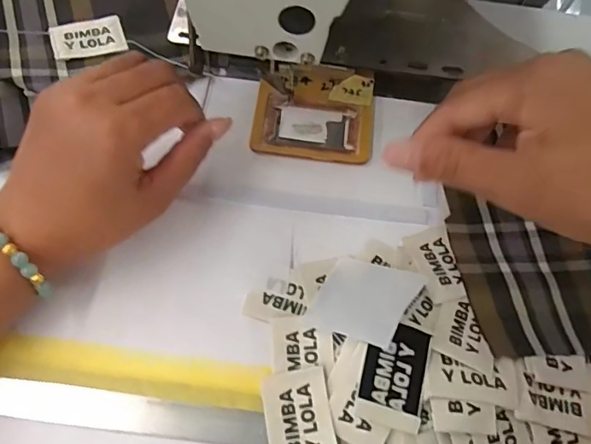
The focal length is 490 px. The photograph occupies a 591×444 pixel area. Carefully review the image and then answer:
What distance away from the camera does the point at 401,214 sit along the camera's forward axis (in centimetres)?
31.8

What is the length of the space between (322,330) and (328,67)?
7.61 inches

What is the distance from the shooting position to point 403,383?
249 mm

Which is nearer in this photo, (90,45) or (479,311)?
(479,311)

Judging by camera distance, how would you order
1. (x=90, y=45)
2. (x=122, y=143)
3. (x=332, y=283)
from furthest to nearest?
(x=90, y=45) > (x=332, y=283) > (x=122, y=143)

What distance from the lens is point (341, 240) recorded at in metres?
0.307

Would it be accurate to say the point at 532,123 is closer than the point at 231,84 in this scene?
Yes

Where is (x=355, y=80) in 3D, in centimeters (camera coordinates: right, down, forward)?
(4.4, -10.2, 35.6)

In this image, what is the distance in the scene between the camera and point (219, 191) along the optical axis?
1.040ft

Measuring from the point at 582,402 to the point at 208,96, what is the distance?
0.982ft

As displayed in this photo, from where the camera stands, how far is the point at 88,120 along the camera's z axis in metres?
0.232

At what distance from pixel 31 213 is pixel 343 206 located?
0.590ft

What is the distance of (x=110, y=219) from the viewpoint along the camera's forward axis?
0.259m

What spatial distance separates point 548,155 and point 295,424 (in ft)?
0.578

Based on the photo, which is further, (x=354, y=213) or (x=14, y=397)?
(x=354, y=213)

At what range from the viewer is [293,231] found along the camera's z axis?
30.8 centimetres

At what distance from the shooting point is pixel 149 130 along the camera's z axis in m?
0.244

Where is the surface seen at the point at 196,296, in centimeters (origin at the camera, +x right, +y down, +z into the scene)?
(-5.7, 4.3, 28.6)

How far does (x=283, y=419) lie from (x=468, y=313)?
0.388 ft

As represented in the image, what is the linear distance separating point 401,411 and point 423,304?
0.062m

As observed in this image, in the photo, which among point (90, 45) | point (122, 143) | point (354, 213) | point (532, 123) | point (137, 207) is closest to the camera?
point (532, 123)

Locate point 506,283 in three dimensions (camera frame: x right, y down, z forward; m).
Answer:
(0.125, 0.037, 0.291)

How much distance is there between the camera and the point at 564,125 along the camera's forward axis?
190 millimetres
